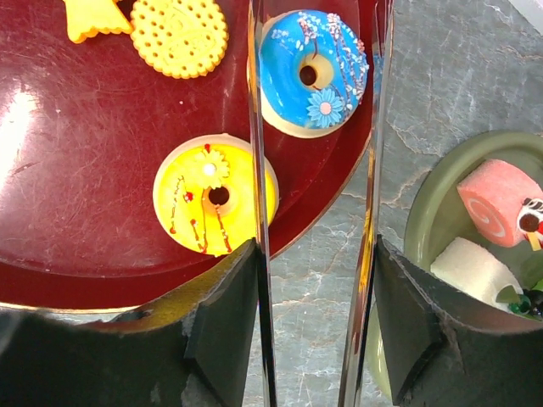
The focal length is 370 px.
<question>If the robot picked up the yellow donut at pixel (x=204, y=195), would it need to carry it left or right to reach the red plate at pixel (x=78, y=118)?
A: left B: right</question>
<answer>A</answer>
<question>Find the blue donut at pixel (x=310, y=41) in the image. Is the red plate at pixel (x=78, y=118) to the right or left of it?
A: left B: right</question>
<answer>A</answer>
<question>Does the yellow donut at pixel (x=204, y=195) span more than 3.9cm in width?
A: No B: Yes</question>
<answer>B</answer>
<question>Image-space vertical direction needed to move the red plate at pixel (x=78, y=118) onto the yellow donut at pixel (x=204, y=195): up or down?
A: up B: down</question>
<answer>B</answer>
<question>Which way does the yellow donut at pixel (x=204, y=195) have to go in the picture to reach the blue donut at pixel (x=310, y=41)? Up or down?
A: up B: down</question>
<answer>A</answer>
